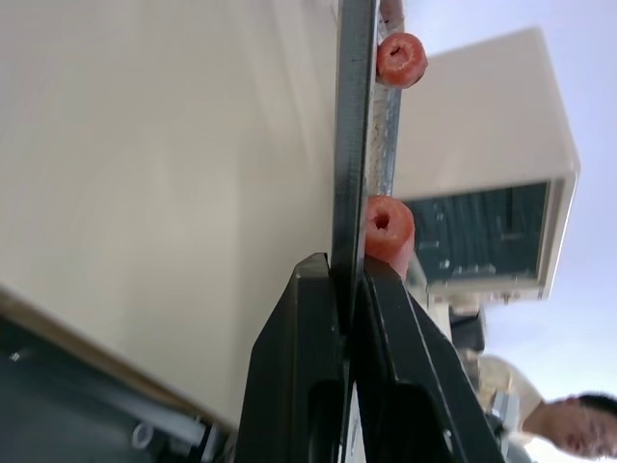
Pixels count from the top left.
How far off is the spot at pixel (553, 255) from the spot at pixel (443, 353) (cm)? That's roughly 43.5 cm.
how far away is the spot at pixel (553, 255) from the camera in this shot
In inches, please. It's about 16.5 in away.
